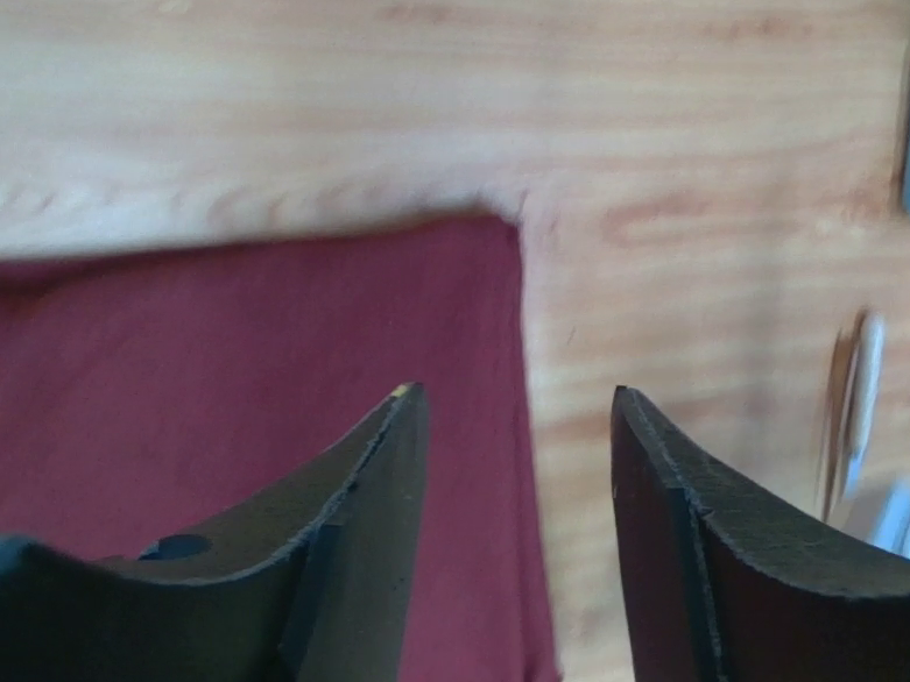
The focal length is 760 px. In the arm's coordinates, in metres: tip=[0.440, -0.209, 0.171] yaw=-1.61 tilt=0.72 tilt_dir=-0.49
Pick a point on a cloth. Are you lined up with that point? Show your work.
Cloth: pixel (70, 403)
Where the gripper would land if it went straight down: (377, 269)
Error right in the picture: about -0.109 m
Error up in the picture: about -0.041 m
Picture right, in the arm's axes = (cos(yaw), sin(yaw)) = (cos(-1.61), sin(-1.61)) = (-0.039, -0.999)
Picture up, in the arm's axes = (-sin(yaw), cos(yaw)) = (0.999, -0.039)
Move = error right * picture right + error up * picture up = -0.109 * (-0.039, -0.999) + (-0.041) * (0.999, -0.039) = (-0.037, 0.110) m
Target = tip + move = (0.440, -0.209) + (-0.037, 0.110) = (0.403, -0.099) m
Distance to move = sqrt((-0.037)^2 + 0.110^2) = 0.116 m
Lined up (within 0.02 m)? 0.116 >= 0.02, so no
